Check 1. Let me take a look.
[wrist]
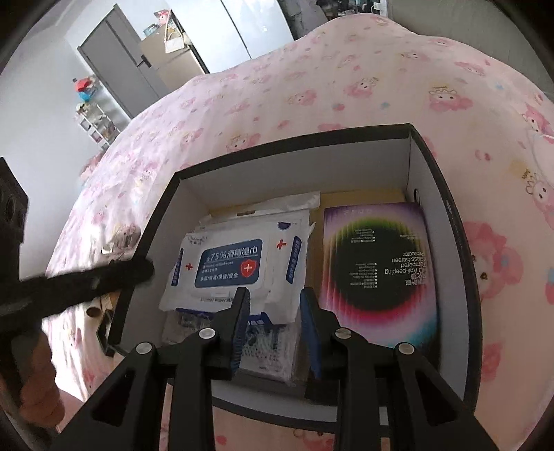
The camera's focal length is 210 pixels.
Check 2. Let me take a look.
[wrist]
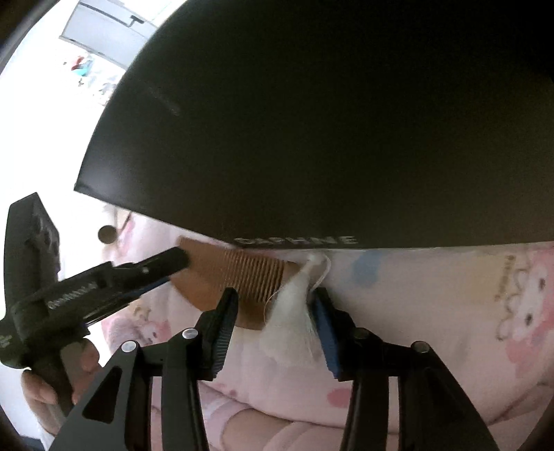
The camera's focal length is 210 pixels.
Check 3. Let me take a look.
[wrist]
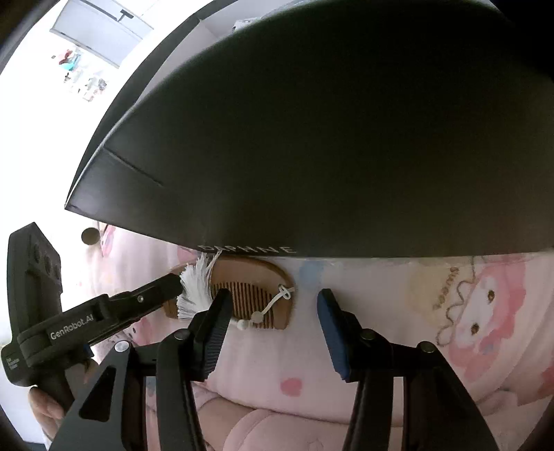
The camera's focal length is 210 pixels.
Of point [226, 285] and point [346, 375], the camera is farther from point [226, 285].
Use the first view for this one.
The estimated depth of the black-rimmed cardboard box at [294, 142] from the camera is 0.195 m.
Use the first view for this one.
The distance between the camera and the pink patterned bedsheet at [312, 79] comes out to 0.452 m.
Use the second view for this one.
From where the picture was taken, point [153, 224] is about 0.197 m away.
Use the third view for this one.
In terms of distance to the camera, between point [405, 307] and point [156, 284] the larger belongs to point [156, 284].
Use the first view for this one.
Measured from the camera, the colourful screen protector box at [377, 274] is 0.158 m away.
